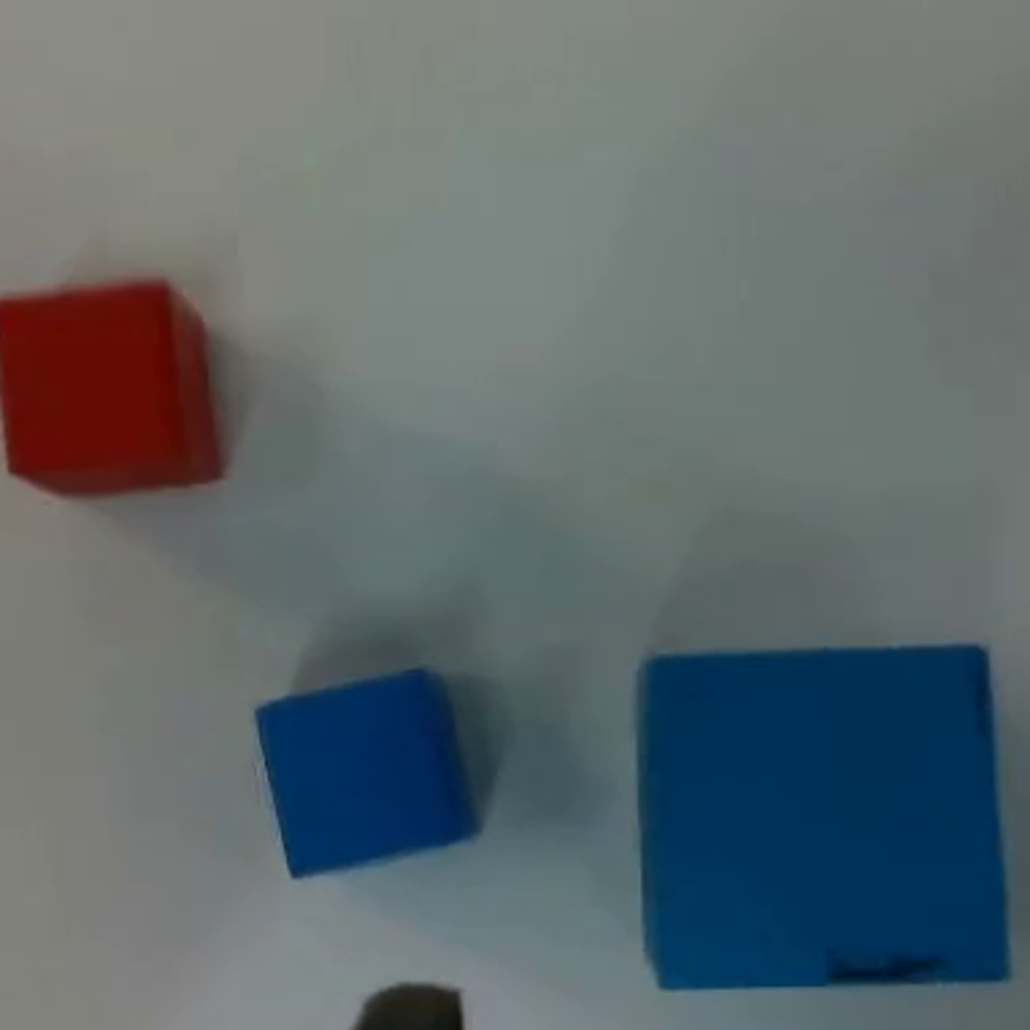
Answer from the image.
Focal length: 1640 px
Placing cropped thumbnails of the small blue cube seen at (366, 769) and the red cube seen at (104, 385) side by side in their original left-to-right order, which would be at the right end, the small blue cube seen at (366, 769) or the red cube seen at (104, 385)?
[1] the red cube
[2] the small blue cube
[2] the small blue cube
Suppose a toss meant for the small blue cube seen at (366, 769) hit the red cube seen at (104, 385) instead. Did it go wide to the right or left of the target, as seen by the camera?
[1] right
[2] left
[2] left
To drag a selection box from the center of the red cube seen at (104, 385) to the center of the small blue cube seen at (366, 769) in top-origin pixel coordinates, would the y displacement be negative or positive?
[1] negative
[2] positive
[2] positive
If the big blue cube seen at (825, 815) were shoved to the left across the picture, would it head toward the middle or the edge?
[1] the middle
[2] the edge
[1] the middle
